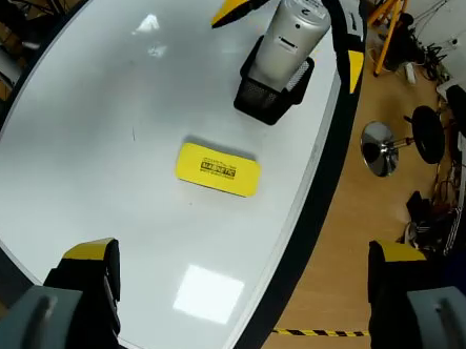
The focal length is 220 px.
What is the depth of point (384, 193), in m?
1.250
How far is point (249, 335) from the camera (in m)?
0.265
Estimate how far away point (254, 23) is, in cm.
38.2
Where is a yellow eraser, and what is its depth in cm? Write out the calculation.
Position in the image: (204, 166)
Endpoints: (178, 159), (258, 181)
Size in the image = √((258 - 178)² + (181 - 159)²) = 83 px
Actual size ≈ 10.9 cm
Depth = focal length · actual size / size in the image = 220 · 10.9 / 83 = 28.9 cm
